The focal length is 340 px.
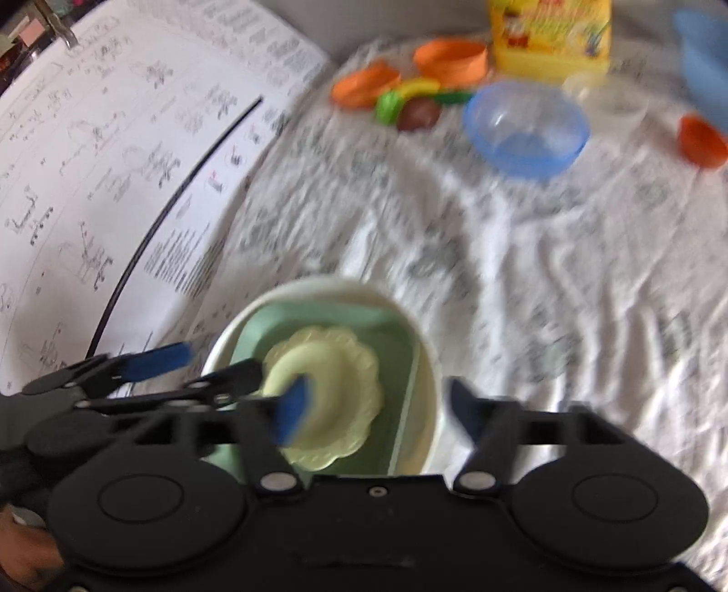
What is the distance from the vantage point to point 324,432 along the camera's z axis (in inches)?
7.93

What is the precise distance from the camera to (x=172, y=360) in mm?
201

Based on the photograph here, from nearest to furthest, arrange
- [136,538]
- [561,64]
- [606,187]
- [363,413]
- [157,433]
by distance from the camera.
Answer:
[136,538], [157,433], [363,413], [606,187], [561,64]

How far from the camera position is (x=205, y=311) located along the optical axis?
312 millimetres

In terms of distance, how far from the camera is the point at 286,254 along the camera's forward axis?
300mm

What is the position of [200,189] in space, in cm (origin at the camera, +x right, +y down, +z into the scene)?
(-22.7, -14.3, 37.7)

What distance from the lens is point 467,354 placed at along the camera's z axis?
8.11 inches

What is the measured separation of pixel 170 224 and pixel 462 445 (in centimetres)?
39.3

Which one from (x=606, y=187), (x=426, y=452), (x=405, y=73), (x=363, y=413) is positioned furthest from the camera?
(x=405, y=73)

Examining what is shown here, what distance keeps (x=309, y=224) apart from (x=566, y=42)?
0.358 metres

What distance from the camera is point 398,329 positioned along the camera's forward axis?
214mm

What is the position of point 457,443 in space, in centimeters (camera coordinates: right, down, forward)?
(4.8, 8.5, 18.5)

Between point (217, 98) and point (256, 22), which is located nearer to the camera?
point (217, 98)

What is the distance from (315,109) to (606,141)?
0.362 metres

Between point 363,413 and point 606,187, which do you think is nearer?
point 363,413

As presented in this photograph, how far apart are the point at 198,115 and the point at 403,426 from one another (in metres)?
0.471

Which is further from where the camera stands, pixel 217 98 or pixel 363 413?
pixel 217 98

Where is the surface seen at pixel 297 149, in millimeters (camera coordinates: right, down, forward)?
(-97, -184, 377)

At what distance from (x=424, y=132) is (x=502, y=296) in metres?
0.202

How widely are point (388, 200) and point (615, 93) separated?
12.56 inches

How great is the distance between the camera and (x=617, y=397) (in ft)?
0.540

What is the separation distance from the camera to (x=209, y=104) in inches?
15.24

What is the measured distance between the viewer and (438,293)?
0.772 feet
